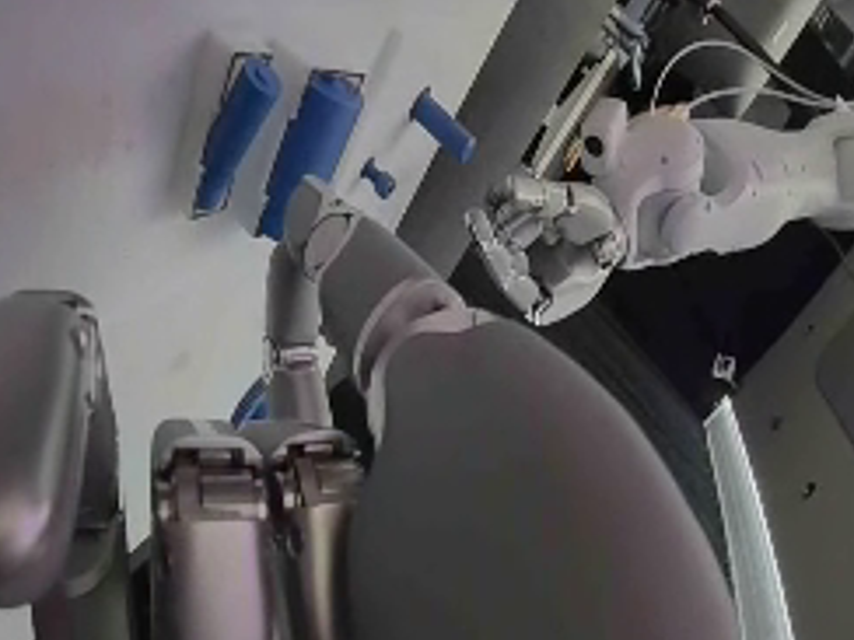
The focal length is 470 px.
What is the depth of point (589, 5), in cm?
51.1
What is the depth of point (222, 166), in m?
0.150
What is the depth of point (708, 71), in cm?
116.3
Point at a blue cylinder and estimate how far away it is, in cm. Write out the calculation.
Pixel: (253, 92)
Opposite edges: (192, 214), (267, 64)
Apparent size = √((267 − 192)² + (214 − 64)²) = 168 px
Physical size ≈ 5.2 cm
Depth = focal length × physical size ÷ apparent size = 470 × 5.2 ÷ 168 = 14.5 cm
